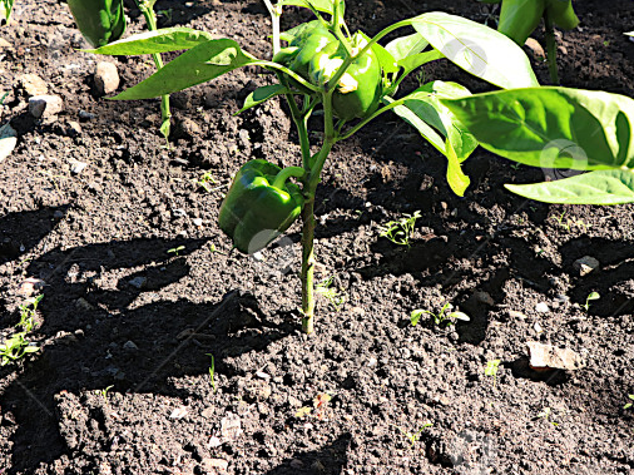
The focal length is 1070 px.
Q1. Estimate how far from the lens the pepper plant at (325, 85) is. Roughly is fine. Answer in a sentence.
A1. From the viewpoint of this photo, the pepper plant at (325, 85) is 728 millimeters away.

